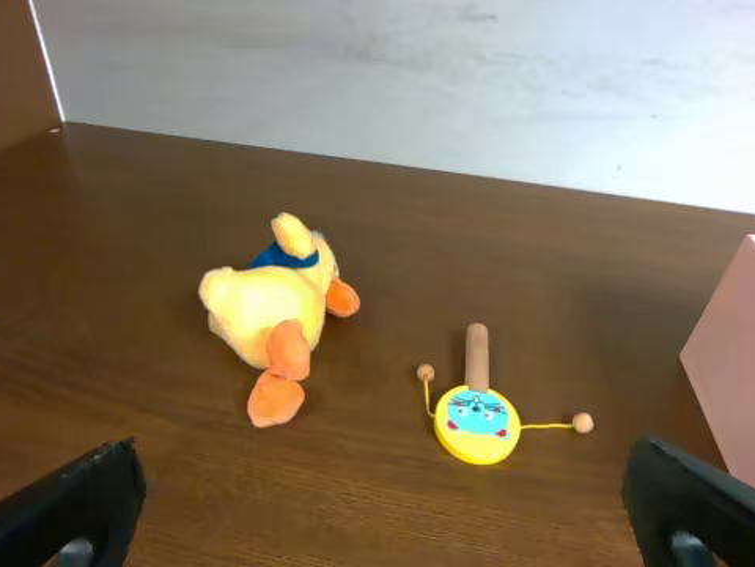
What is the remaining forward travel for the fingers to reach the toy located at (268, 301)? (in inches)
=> Approx. 7.8in
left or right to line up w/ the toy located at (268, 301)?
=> Left
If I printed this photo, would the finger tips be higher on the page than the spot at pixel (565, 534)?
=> Yes
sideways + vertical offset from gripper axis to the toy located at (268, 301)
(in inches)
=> 2.8in left, 2.8in down
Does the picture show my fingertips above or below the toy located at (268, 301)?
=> Below
